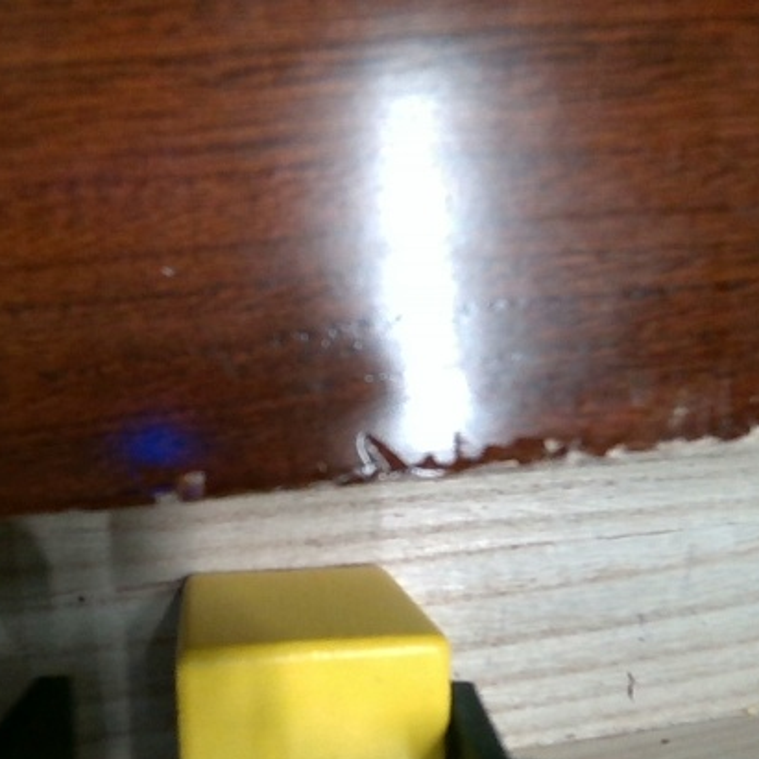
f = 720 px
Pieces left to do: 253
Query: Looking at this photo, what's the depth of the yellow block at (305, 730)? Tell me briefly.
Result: Its depth is about 127 millimeters.
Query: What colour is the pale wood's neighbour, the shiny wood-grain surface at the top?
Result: It's a dark reddish brown.
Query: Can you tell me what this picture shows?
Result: It's a close-up of a glossy, reddish-brown wood-grain surface with a chipped edge, next to pale wood and a yellow block-like object.
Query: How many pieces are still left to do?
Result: 253 pieces.
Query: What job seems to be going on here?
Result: Possibly handling the yellow object, though it's unclear.
